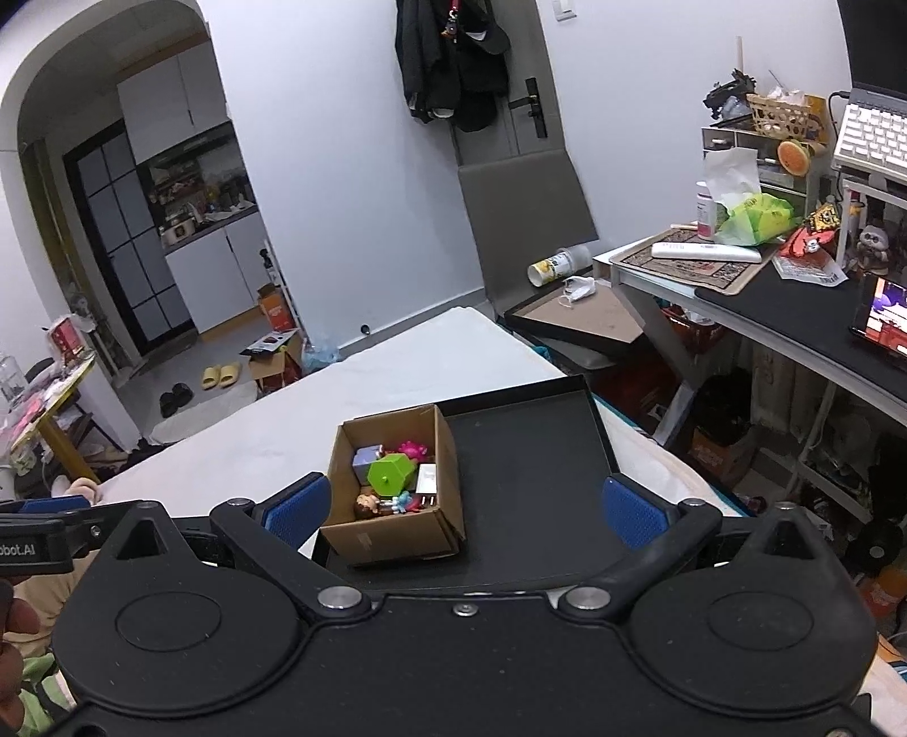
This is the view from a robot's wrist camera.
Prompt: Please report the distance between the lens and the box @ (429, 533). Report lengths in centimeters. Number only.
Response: 42.6

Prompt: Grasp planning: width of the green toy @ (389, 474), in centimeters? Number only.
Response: 5.1

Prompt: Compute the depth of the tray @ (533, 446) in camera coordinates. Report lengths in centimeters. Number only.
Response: 58.0

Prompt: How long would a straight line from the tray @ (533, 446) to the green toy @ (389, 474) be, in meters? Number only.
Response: 0.202

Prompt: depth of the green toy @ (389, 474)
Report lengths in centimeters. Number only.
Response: 52.3

